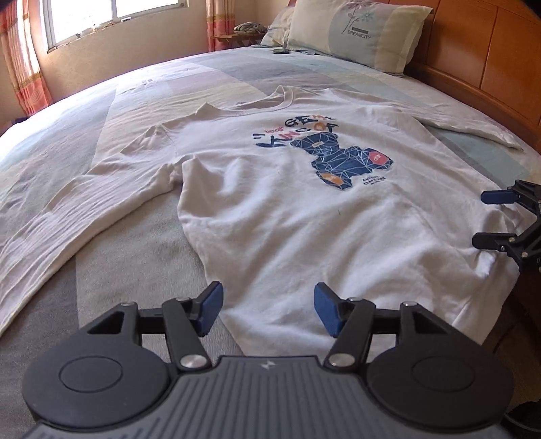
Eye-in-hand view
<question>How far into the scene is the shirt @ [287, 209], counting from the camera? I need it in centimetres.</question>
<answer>23cm</answer>
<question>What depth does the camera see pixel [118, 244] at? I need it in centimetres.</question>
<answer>20cm</answer>
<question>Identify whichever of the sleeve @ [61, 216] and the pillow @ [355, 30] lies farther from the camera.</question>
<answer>the pillow</answer>
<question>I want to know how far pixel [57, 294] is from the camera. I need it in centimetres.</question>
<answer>16cm</answer>
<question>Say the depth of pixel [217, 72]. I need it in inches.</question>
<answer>26in</answer>
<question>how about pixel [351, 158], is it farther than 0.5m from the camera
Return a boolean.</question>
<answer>false</answer>
